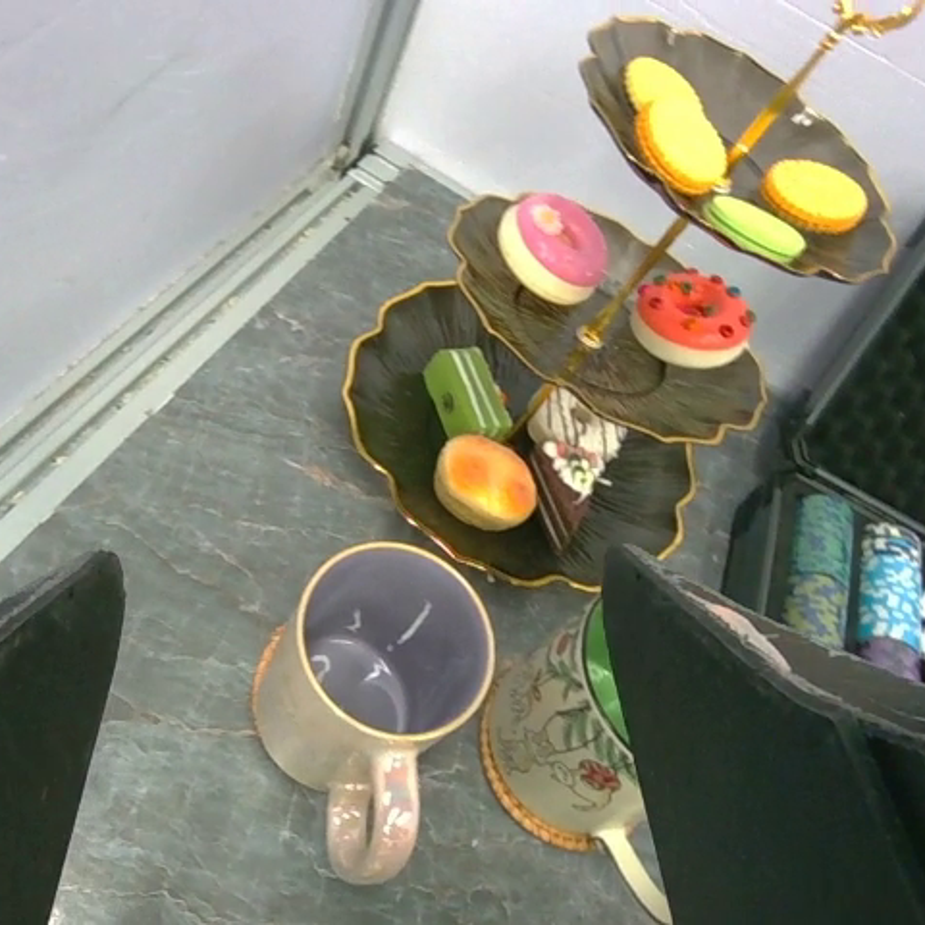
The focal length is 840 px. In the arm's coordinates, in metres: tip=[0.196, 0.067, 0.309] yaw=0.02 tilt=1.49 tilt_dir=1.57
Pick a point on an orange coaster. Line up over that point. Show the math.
Orange coaster: at (575, 843)
Spot straight below the gripper: (179, 861)
Gap right in the image: about 0.204 m
Gap up in the image: about 0.017 m
Image right, in the arm's axes = (cos(yaw), sin(yaw)) = (cos(0.02), sin(0.02)) = (1.000, 0.020)
Image up, in the arm's axes = (-sin(yaw), cos(yaw)) = (-0.020, 1.000)
Move = gap right * image right + gap up * image up = 0.204 * (1.000, 0.020) + 0.017 * (-0.020, 1.000) = (0.204, 0.021) m
Goal = tip + move = (0.196, 0.067) + (0.204, 0.021) = (0.400, 0.088) m
Distance to move = sqrt(0.204^2 + 0.021^2) = 0.205 m
Lined up to begin with (within 0.02 m)? 0.205 >= 0.02, so no
